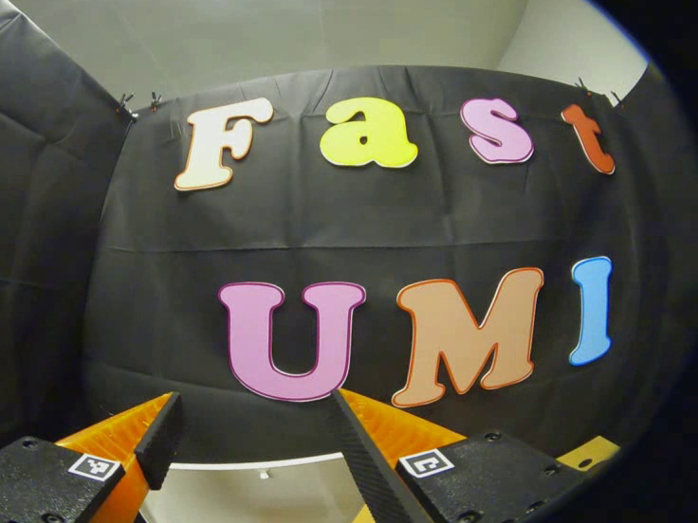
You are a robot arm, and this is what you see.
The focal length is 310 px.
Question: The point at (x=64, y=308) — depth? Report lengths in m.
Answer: 0.454

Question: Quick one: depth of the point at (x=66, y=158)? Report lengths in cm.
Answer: 42.7

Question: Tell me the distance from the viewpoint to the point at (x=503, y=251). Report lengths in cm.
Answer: 55.0

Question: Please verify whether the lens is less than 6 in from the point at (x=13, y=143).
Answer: no

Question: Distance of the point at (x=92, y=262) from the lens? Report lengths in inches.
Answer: 22.2

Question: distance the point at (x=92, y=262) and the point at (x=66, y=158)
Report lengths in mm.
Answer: 325

